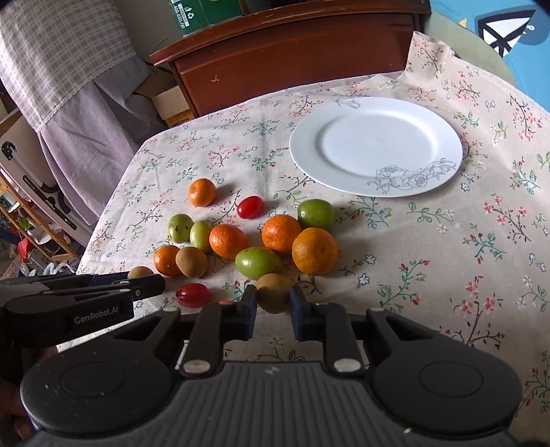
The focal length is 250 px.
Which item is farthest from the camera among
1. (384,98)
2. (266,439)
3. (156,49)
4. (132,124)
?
(156,49)

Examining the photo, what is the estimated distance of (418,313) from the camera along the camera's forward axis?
14.8 centimetres

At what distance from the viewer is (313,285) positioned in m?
0.188

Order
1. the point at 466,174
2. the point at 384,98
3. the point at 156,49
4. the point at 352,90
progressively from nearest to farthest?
the point at 466,174 → the point at 384,98 → the point at 352,90 → the point at 156,49

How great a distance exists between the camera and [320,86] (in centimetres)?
39.9

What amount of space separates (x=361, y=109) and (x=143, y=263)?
342 mm

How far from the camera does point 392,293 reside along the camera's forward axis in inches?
6.48

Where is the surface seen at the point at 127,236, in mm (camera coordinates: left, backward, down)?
(188, -296, 7)

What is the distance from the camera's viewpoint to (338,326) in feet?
0.260

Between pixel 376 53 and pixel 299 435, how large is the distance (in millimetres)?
496

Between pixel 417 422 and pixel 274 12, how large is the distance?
0.453 m

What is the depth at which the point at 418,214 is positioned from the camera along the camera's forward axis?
0.658 feet

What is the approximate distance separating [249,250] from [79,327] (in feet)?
0.438

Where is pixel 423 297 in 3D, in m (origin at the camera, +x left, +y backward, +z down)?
(-0.108, -0.154, 0.047)

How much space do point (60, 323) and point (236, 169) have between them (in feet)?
0.855

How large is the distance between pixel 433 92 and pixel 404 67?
82mm

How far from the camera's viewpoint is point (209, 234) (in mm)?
232

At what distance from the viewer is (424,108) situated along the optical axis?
0.898 ft

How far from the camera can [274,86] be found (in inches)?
16.20

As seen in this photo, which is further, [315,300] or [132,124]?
[132,124]

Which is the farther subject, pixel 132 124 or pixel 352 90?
pixel 132 124

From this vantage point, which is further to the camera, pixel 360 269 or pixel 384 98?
pixel 384 98

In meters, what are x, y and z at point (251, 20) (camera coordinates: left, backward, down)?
(0.030, -0.300, -0.330)
